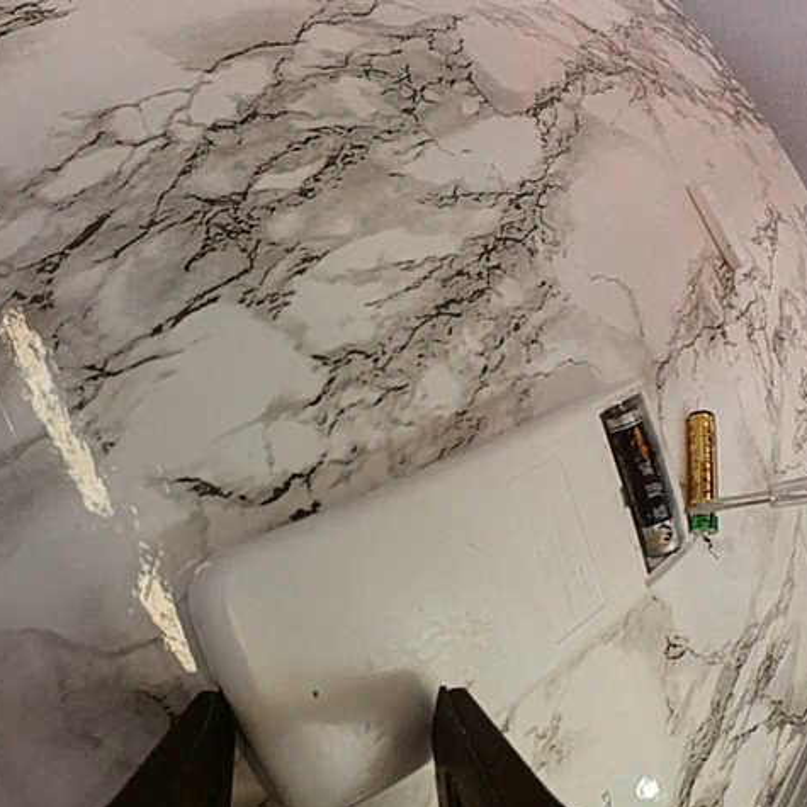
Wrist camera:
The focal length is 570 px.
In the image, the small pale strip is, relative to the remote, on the right.
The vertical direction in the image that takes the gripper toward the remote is up.
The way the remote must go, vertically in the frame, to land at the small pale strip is up.
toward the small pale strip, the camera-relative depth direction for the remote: farther
